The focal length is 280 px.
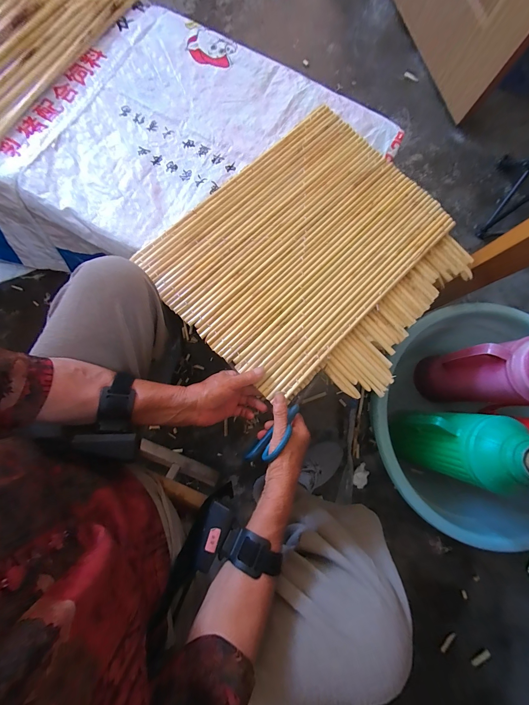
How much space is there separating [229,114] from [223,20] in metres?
0.758

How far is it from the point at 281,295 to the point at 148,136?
14.90 inches

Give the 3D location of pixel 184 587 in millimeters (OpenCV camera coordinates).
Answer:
(-95, 280, 332)

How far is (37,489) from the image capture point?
22.4cm

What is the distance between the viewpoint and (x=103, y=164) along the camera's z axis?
47.8cm

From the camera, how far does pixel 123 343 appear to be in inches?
14.24

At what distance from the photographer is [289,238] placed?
0.461 metres

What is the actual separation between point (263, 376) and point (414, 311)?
27.2cm

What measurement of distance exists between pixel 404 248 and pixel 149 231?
42.8cm

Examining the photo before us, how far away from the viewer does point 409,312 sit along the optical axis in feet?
1.503

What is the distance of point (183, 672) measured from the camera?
0.768 feet

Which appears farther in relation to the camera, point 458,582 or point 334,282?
point 458,582

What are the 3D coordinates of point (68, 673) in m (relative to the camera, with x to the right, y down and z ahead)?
(-0.117, 0.191, 0.165)

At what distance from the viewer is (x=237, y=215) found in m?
0.458

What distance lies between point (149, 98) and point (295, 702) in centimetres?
88.4

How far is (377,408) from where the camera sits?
0.577 meters

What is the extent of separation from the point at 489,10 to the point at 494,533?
1.227 metres

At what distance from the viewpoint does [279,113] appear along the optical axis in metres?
0.514

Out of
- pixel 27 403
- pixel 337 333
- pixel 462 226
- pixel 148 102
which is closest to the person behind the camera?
pixel 27 403

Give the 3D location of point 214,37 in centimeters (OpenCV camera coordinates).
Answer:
(-9.5, -59.5, 52.6)

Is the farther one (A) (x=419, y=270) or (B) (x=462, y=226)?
(B) (x=462, y=226)

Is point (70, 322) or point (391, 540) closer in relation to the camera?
point (70, 322)

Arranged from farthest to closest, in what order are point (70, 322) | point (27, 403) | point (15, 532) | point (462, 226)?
point (462, 226) > point (70, 322) > point (27, 403) > point (15, 532)
